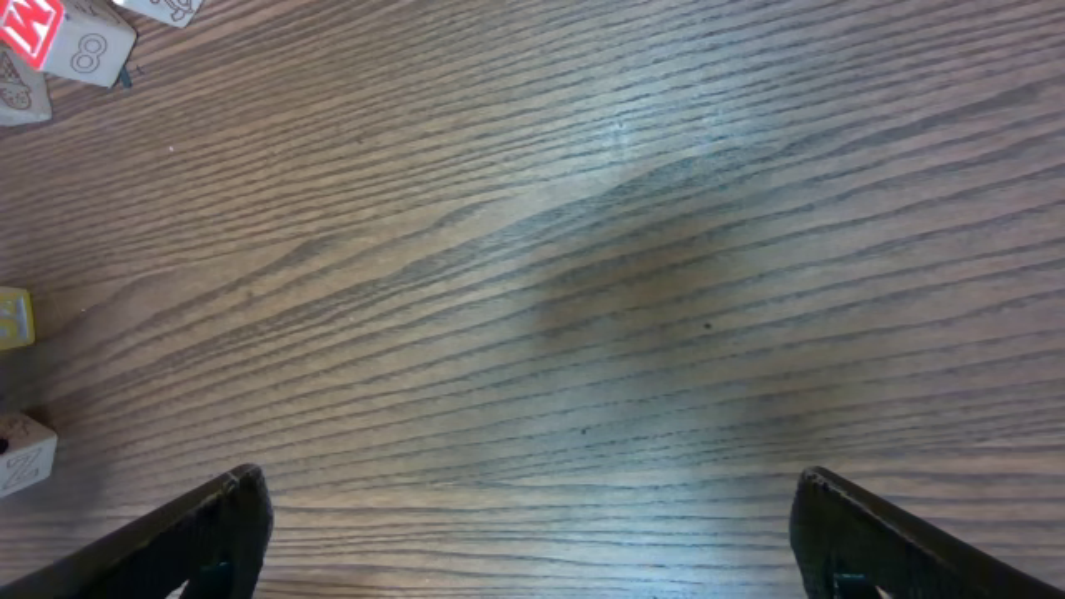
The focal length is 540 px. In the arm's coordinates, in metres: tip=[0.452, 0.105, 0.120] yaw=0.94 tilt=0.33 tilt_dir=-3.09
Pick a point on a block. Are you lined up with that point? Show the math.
Block: pixel (27, 458)
Where the gripper would land: (594, 332)
Offset right in the image ≈ -0.293 m
Offset up in the image ≈ -0.082 m
Image right, in the arm's axes = (cos(yaw), sin(yaw)) = (cos(0.94), sin(0.94)) = (0.590, 0.808)
Image up, in the arm's axes = (-sin(yaw), cos(yaw)) = (-0.808, 0.590)
Move = offset right × image right + offset up × image up = -0.293 × (0.590, 0.808) + (-0.082) × (-0.808, 0.590) = (-0.107, -0.285) m
Target = tip + move = (0.452, 0.105) + (-0.107, -0.285) = (0.345, -0.180) m
Length of the move = √((-0.107)² + (-0.285)²) = 0.304 m
Lined up (within 0.02 m)? 0.304 ≥ 0.02, so no
